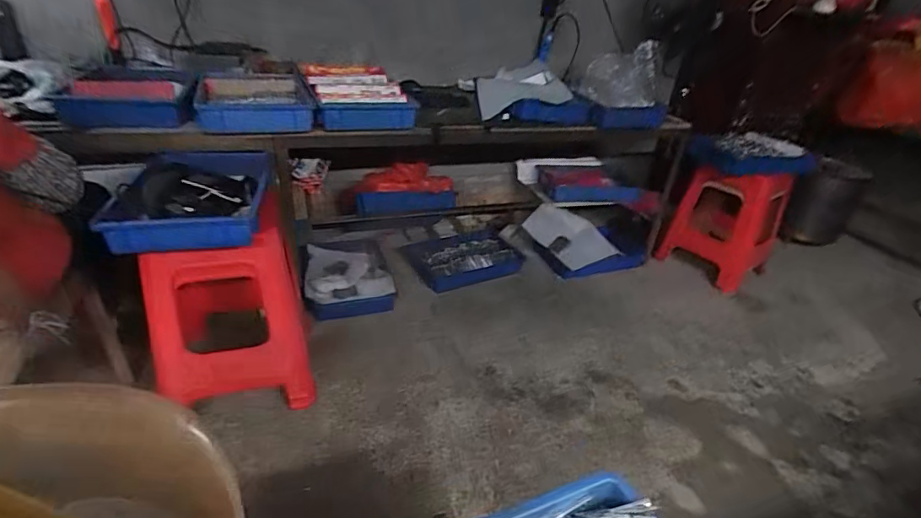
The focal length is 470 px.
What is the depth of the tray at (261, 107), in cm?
126.0
